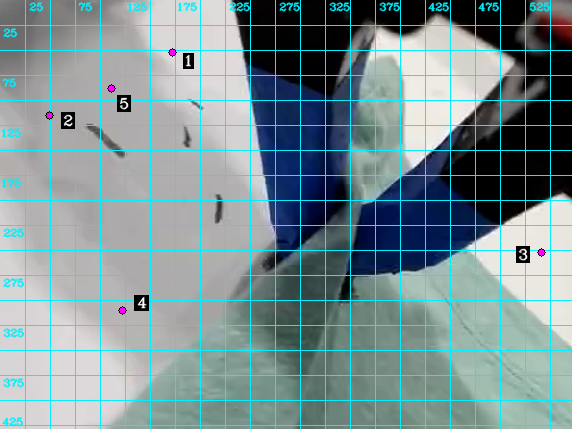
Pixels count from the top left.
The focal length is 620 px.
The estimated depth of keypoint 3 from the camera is 22.8 cm.
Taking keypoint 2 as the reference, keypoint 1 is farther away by 4.1 cm.
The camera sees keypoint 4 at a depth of 15.9 cm.
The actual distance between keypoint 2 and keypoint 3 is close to 17.7 cm.
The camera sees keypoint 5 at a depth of 21.7 cm.
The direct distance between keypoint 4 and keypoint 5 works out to 9.0 cm.
